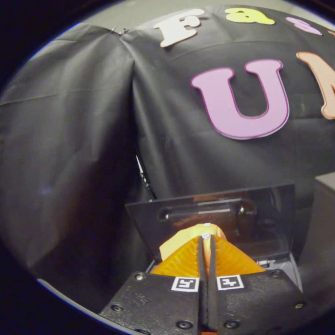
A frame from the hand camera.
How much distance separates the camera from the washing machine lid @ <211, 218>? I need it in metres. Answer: Approx. 0.237 metres
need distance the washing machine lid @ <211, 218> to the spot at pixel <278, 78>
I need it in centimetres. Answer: Approx. 47.3 centimetres
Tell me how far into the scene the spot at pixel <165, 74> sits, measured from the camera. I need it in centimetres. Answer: Approx. 48.1 centimetres
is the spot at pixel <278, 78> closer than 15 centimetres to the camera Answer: No
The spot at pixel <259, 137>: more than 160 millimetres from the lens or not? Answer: Yes
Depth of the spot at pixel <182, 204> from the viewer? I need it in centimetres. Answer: Approx. 26.2 centimetres
